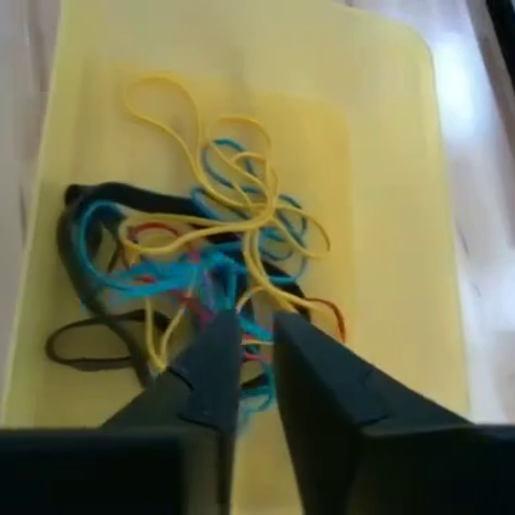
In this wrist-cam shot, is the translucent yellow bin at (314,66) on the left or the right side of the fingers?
My answer: right.
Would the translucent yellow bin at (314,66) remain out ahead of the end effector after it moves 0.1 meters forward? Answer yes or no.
yes
